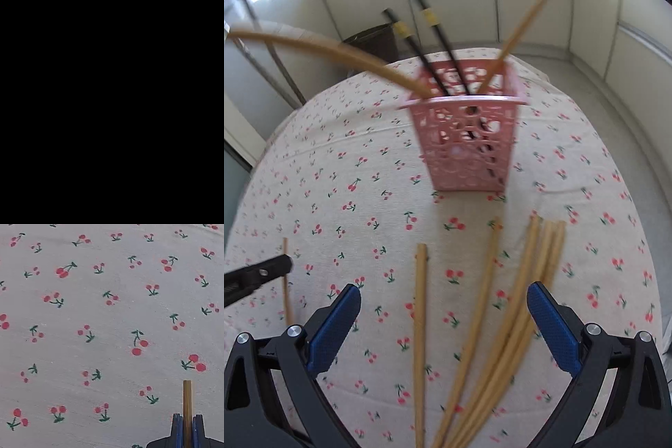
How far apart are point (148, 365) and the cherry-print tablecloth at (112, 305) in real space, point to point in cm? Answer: 5
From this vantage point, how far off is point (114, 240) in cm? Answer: 21
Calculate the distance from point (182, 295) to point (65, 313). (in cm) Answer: 9
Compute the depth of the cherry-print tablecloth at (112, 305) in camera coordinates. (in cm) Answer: 18
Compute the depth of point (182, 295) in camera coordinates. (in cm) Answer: 18
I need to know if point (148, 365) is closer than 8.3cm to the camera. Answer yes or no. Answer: no
